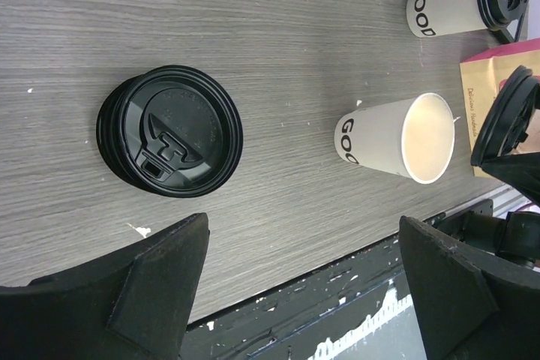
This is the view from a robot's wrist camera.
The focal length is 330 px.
need width of the black lid at (168, 124)
Report lengths in mm. No need to be exact.
Answer:
99 millimetres
What's the depth to the black lid at (168, 124) in mm? No need to be exact.
Answer:
223 millimetres or so.
